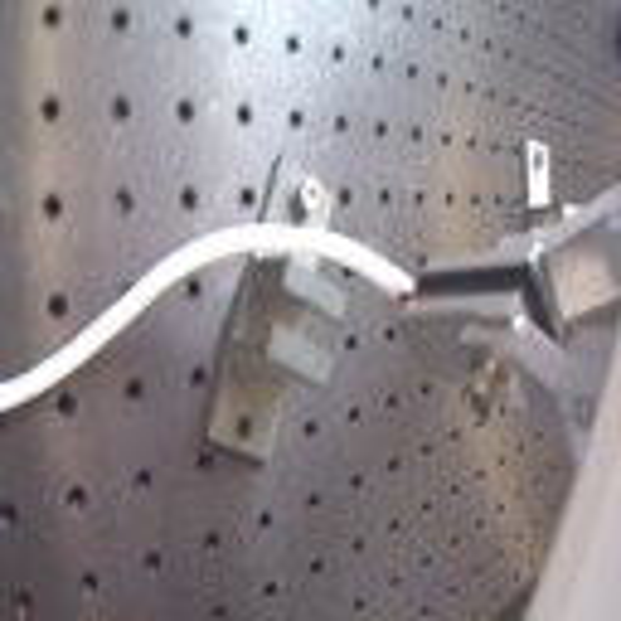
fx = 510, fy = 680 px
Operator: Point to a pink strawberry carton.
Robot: I can't find the pink strawberry carton in this picture.
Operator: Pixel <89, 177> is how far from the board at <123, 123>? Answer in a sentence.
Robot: It's about 1.8 centimetres.
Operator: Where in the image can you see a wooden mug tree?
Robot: This photo doesn't show any wooden mug tree.
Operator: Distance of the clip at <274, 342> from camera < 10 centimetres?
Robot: Nope.
